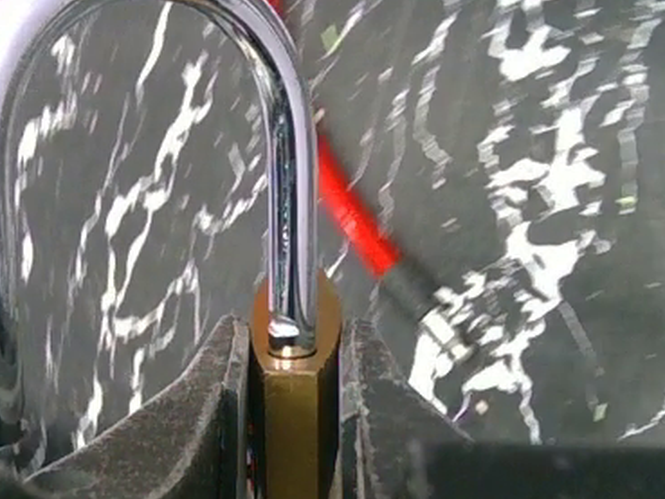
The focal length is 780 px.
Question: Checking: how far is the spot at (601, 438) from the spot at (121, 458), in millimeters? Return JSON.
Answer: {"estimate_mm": 242}

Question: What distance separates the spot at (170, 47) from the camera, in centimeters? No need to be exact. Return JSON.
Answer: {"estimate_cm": 44}

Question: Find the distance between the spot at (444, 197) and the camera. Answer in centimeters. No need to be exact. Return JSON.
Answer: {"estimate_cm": 33}

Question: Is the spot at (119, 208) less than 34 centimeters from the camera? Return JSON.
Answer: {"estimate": false}

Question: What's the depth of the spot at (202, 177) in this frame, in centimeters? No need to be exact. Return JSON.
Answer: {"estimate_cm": 42}

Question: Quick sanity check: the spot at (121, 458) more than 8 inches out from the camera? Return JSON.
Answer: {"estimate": false}

